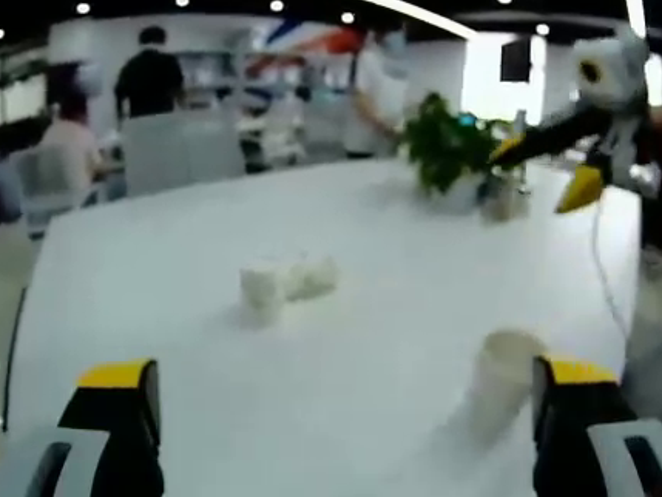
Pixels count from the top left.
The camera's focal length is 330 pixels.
Input: State how much farther from the camera pixel 462,56 is than pixel 514,221.
Output: 431.6 cm
Input: Could you check if pixel 175,133 is closer to the camera than 200 cm? Write 1 for yes and 0 for no.
Output: 1
Input: What's the distance from my viewpoint to pixel 210,74?
Output: 431.0 cm
Input: Distance from camera: which is greater, pixel 378,332 or pixel 235,223?
Output: Pixel 235,223
Input: How far from the camera would you say pixel 281,378 is?
Output: 35.7 cm
Input: Give an estimate of the distance between pixel 378,332 and pixel 235,223.
Output: 47.3 cm
